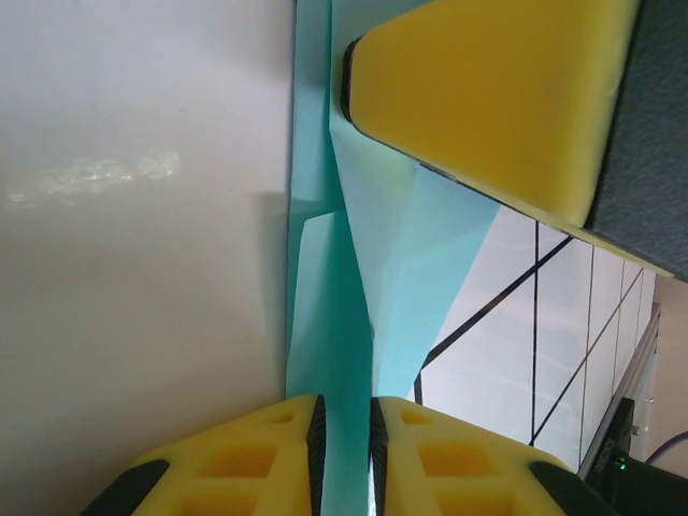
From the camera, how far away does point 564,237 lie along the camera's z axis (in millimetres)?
224

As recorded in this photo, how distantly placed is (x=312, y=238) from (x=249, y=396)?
0.035m

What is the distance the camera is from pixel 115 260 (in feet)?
0.212

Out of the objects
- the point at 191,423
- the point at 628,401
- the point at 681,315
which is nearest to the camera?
the point at 191,423

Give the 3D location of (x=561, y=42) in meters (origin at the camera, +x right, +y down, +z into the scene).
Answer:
(0.026, -0.026, 0.050)

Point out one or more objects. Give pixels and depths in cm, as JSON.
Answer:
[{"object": "paper", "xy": [398, 269], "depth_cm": 11.5}]

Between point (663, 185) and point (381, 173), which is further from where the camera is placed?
point (381, 173)

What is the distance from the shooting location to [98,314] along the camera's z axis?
0.064 meters

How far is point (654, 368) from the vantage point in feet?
1.953

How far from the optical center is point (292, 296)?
9.0 centimetres

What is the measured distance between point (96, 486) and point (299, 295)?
0.048 meters

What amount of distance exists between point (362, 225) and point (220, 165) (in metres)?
0.038

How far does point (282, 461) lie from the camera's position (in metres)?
0.064

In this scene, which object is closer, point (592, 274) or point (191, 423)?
point (191, 423)

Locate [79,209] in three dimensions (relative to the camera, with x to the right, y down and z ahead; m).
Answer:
(-0.037, -0.007, 0.060)

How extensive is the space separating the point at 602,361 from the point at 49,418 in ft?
1.243

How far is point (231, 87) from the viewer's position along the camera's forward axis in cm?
7.5

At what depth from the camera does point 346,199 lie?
9.7 centimetres
